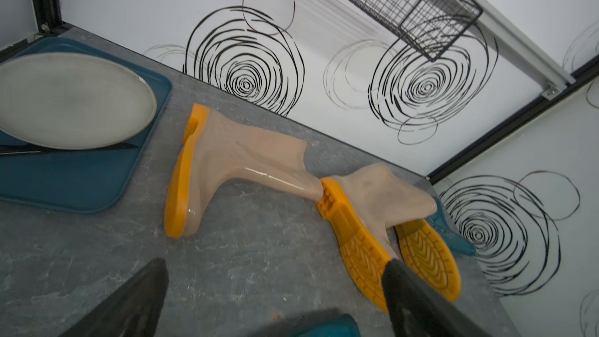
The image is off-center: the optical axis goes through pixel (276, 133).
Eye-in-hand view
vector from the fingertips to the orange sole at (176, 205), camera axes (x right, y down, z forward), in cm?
(-11.8, 2.4, 17.1)
